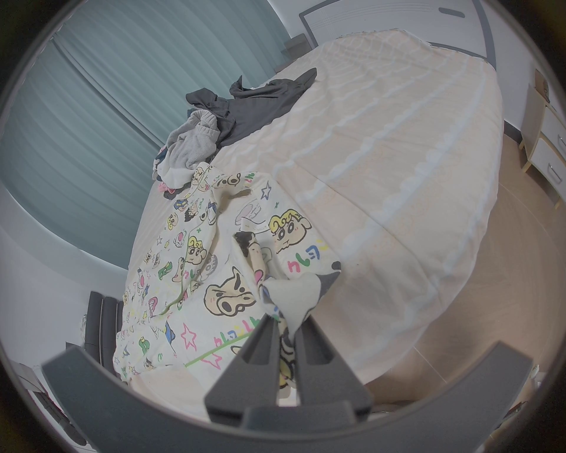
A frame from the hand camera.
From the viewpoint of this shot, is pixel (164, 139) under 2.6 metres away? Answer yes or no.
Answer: yes
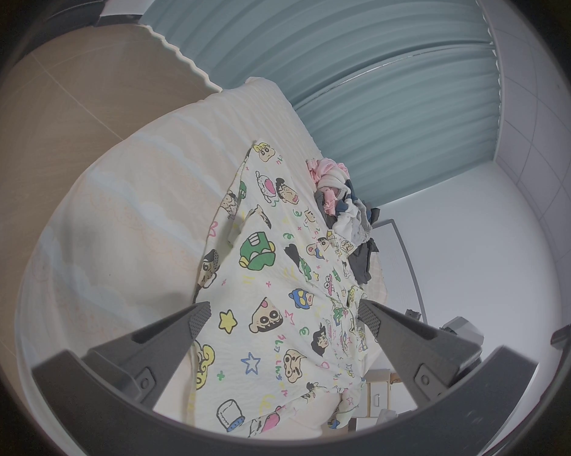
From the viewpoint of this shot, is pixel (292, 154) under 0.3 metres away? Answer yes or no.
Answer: no
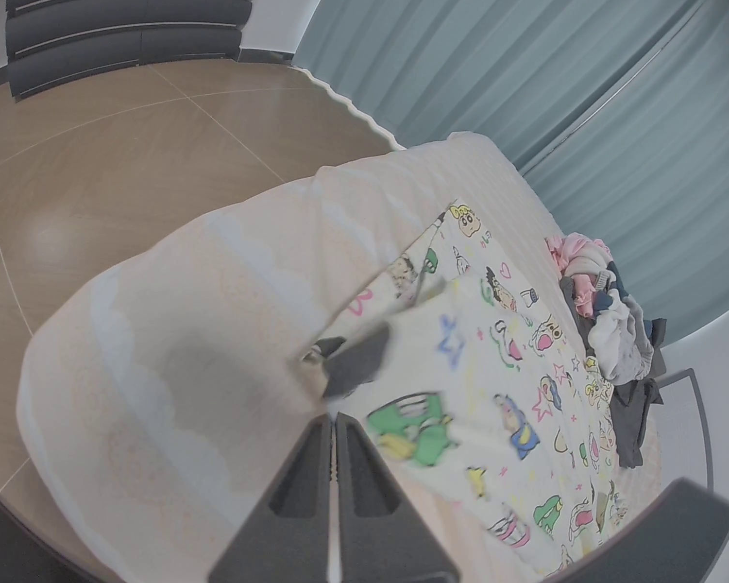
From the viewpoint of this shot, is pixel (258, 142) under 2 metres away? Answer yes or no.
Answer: yes
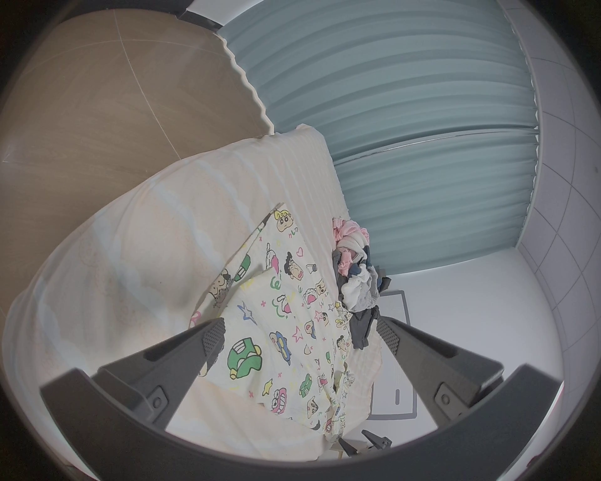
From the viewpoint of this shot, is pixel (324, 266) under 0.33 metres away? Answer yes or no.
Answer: no
